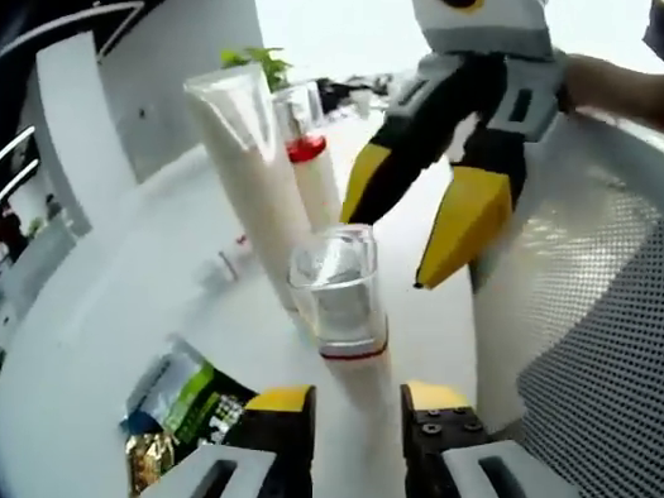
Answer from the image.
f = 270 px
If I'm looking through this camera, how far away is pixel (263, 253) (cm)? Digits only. 14.8
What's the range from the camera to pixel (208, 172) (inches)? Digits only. 26.6
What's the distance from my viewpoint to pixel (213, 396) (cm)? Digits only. 16.8
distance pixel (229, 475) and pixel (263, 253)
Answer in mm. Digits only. 115
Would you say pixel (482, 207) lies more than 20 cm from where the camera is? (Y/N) N
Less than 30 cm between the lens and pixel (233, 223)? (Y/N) N
